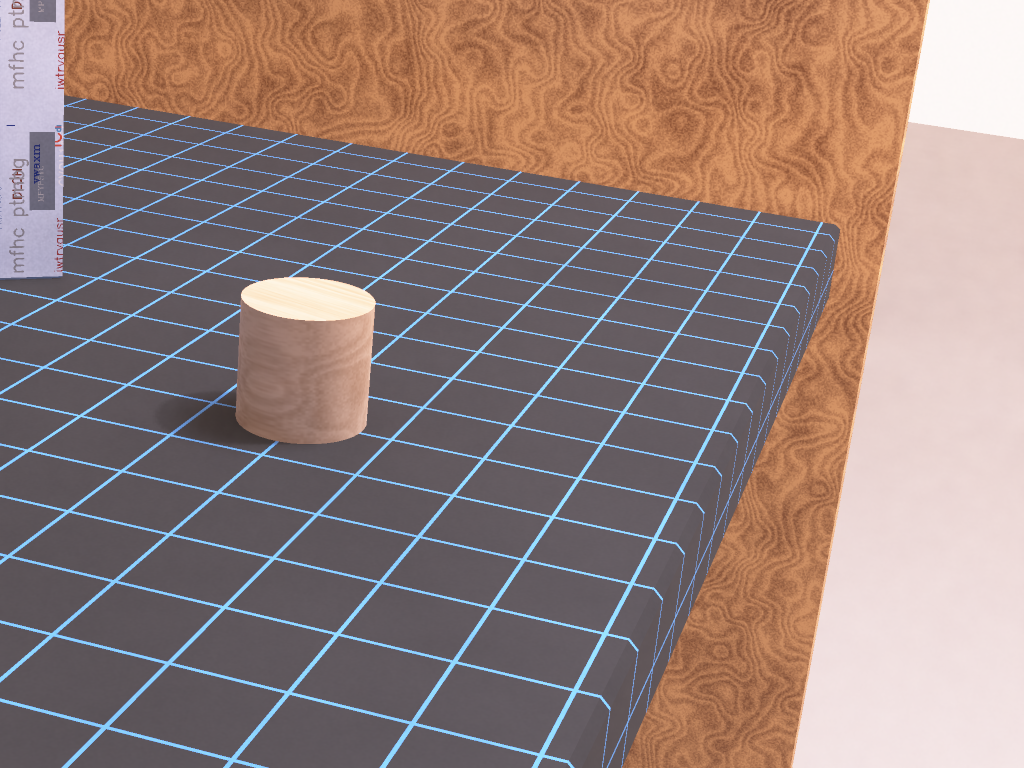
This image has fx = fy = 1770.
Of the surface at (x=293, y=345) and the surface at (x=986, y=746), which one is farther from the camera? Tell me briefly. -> The surface at (x=986, y=746) is deeper.
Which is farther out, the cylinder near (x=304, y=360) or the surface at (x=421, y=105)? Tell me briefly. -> The surface at (x=421, y=105) is the more distant one.
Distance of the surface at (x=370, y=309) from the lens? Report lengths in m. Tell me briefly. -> It's roughly 0.404 m from the lens.
